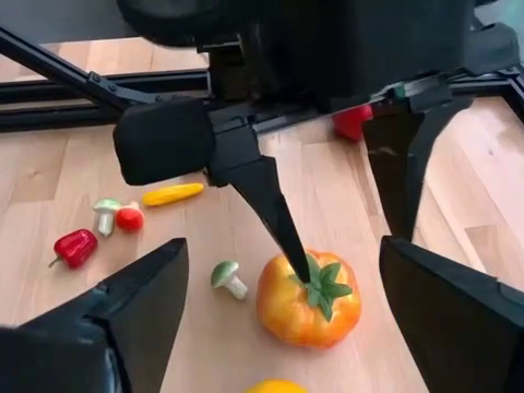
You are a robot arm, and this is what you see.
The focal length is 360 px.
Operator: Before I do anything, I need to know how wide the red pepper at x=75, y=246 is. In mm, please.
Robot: 35 mm
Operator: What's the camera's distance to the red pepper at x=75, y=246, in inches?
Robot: 12.6 in
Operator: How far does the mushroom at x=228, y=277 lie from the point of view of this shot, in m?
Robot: 0.310 m
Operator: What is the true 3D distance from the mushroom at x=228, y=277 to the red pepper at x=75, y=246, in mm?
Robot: 142 mm
